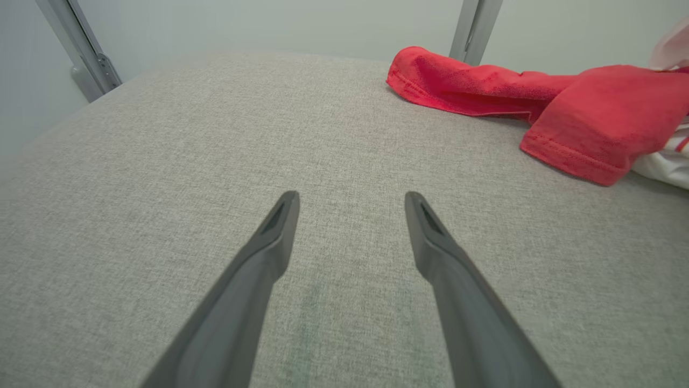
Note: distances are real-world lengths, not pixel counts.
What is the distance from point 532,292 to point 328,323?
0.11 m

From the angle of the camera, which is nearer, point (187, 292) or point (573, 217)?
point (187, 292)

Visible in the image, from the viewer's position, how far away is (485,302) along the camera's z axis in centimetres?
6.1

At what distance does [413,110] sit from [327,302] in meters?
0.20

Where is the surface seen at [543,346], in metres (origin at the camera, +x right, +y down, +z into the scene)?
(0.099, 0.082, 0.125)

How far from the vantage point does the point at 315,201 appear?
0.18m

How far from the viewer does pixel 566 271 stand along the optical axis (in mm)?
148

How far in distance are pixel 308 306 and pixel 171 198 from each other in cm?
12.4

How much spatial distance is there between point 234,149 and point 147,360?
149 mm

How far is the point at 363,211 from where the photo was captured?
0.17 meters

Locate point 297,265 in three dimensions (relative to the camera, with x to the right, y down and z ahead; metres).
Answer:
(-0.028, 0.048, 0.149)

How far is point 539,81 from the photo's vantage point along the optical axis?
0.22 m

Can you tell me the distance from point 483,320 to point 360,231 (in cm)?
10.9

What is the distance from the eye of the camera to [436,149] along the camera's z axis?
0.715 ft

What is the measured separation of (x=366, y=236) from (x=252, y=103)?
18.7 cm

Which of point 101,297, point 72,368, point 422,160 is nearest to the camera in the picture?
point 72,368

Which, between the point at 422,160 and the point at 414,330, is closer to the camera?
the point at 414,330

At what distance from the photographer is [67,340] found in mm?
122

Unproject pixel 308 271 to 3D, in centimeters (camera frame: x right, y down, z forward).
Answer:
(-2.1, 5.0, 14.8)

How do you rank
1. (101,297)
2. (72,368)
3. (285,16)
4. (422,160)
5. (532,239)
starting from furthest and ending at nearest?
(285,16) > (422,160) > (532,239) > (101,297) > (72,368)

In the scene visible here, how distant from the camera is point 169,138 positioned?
0.23 m

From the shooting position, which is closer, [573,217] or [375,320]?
[375,320]

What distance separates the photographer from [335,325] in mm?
130
